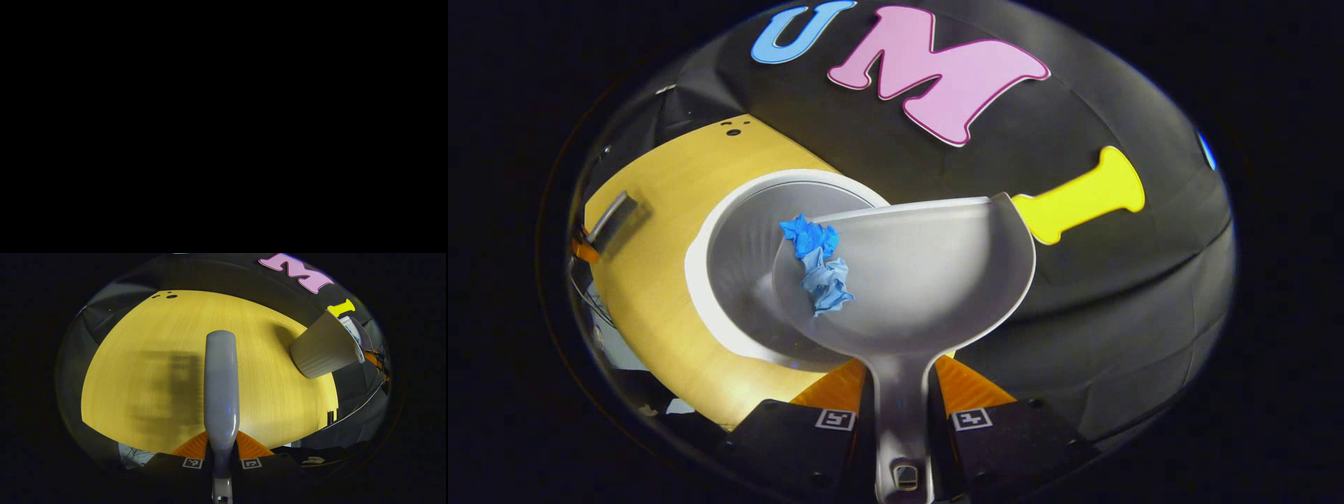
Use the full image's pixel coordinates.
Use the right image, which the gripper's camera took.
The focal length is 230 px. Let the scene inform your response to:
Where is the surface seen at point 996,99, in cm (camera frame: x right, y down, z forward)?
(16.0, -28.9, 24.8)

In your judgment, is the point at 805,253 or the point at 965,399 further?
the point at 805,253

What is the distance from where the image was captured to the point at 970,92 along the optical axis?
10.20 inches

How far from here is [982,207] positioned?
17.3 centimetres

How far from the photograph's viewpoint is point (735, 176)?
0.391m

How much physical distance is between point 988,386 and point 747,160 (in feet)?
2.159

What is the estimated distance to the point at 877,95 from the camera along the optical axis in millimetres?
337

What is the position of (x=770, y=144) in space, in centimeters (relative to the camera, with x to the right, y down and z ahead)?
(-37.7, -38.0, 50.6)

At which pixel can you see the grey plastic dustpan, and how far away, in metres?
[923, 279], 0.164 metres

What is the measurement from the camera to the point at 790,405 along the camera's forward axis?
64mm

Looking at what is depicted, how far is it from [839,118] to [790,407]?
0.575 meters

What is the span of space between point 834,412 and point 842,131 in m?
0.580

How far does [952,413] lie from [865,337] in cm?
9.2

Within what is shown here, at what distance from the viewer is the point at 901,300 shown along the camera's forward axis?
159 millimetres

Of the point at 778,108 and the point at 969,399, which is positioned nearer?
the point at 969,399

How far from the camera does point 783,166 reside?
485mm

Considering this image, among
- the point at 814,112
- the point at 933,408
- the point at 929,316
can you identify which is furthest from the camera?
the point at 814,112

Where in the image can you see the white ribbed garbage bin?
(727, 266)

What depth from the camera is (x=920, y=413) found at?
0.078m
